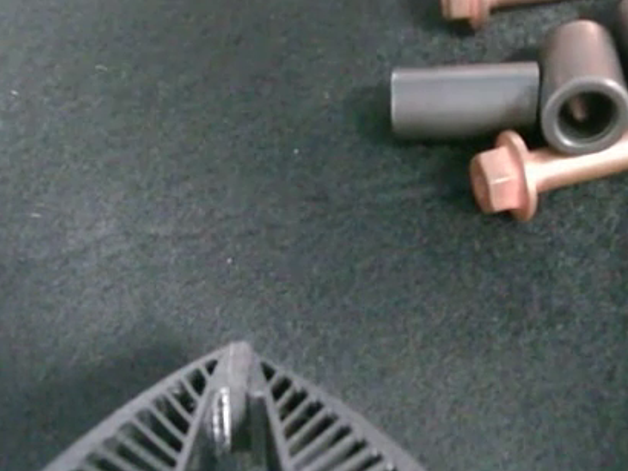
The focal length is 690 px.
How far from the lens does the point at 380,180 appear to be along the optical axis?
0.568 feet

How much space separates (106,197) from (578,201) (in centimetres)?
11.8

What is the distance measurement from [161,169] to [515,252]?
3.65 inches

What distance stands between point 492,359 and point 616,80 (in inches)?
2.53

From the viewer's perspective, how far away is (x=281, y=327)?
160 mm

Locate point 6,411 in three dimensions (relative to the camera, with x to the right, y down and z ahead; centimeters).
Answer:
(-7.3, 4.2, 16.2)

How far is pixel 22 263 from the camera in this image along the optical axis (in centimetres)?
17.9

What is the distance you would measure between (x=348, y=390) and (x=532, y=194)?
0.193 feet

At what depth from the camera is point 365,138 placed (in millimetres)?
179

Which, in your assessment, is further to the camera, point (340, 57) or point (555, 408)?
point (340, 57)

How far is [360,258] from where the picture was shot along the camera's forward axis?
16.5cm

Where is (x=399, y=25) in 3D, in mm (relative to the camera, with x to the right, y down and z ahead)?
(23, -57, 193)

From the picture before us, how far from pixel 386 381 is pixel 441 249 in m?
0.034

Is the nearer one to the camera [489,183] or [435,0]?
[489,183]

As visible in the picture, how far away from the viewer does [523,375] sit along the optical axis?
0.484 ft

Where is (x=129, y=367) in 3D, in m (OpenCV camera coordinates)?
(-0.044, 0.031, 0.162)

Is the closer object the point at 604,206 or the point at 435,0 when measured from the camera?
the point at 604,206

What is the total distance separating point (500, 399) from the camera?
0.479 ft

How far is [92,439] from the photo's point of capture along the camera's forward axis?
98 mm

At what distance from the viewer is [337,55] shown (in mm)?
191

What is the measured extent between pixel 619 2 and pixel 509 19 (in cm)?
2.8
